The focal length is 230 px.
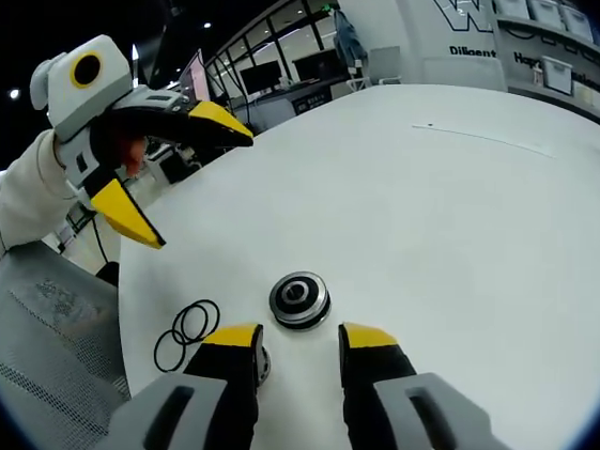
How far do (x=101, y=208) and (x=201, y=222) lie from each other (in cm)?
24.4

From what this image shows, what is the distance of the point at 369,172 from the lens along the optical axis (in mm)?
281

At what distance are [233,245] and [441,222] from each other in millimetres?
217

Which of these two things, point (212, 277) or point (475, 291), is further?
point (212, 277)

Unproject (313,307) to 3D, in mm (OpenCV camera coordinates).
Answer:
(9, 52, 138)

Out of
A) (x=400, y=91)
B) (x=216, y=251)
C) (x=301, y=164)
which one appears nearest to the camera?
(x=216, y=251)

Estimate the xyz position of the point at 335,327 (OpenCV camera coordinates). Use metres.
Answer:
(0.024, 0.069, 0.140)

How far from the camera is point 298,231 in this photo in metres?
0.23

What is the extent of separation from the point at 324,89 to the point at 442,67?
1520 millimetres

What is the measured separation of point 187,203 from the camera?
0.41 meters

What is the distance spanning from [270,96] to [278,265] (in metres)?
2.31

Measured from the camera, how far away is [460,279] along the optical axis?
13.0 centimetres

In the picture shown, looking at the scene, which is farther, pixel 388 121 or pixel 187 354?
pixel 388 121

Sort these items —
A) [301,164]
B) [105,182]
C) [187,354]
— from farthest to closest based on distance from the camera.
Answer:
[301,164] > [187,354] > [105,182]

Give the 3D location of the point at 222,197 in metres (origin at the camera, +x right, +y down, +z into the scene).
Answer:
(-0.130, -0.047, 0.367)

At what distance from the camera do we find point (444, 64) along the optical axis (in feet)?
2.18

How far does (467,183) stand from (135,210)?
0.967ft

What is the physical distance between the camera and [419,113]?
42.3 centimetres

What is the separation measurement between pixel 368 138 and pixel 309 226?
24.0 centimetres

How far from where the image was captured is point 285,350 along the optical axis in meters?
0.14

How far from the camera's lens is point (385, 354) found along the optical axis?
6.7cm

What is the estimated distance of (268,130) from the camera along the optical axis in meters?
0.66
